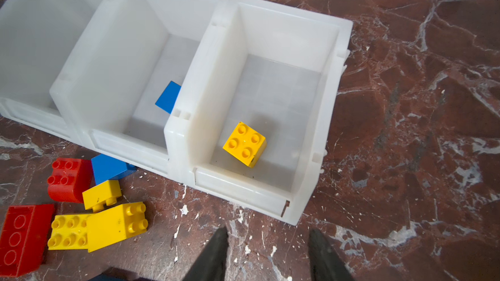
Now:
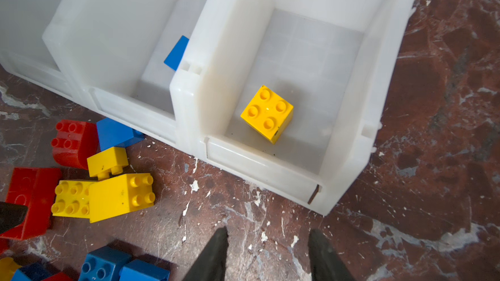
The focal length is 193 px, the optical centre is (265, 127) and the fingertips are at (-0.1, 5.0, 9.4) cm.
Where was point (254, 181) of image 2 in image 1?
[236, 201]
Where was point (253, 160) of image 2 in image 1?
[234, 184]
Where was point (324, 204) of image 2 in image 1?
[293, 216]
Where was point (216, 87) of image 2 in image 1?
[202, 126]
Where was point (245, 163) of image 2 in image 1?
[227, 187]
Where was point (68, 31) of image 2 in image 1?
[73, 85]
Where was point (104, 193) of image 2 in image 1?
[101, 223]
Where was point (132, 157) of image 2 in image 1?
[125, 188]
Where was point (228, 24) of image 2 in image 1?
[210, 79]
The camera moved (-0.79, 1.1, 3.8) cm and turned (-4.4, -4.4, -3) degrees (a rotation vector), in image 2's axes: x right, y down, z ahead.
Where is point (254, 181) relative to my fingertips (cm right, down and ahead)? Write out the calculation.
Match in image 1: (236, 201)
Lens distortion: small
With the camera's turn undone = (236, 201) rotated by (4.4, 4.4, 3) degrees = (248, 183)
Disparity in x = 248 - 254 = -6 px, too small to triangulate
Depth by eye ≈ 15.7 cm
Right of the camera ≈ -0.9 cm
Down from the camera ≈ 4.2 cm
From the fingertips = (right, down, depth) - fingertips = (-0.9, 4.2, 15.7) - (-0.1, 5.0, 9.4) = (-0.8, -0.8, 6.3) cm
If I closed now, would that point be between the fingertips? no
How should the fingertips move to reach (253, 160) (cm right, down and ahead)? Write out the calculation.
Match in image 1: (234, 184)
Lens distortion: small
With the camera's turn undone = (234, 184) rotated by (4.4, 4.4, 3) degrees = (247, 166)
Disparity in x = 247 - 253 = -6 px, too small to triangulate
Depth by eye ≈ 14.9 cm
Right of the camera ≈ -0.9 cm
Down from the camera ≈ 2.4 cm
From the fingertips = (right, down, depth) - fingertips = (-0.9, 2.4, 14.9) - (-0.1, 5.0, 9.4) = (-0.8, -2.6, 5.5) cm
If I closed now, would that point be between the fingertips? no
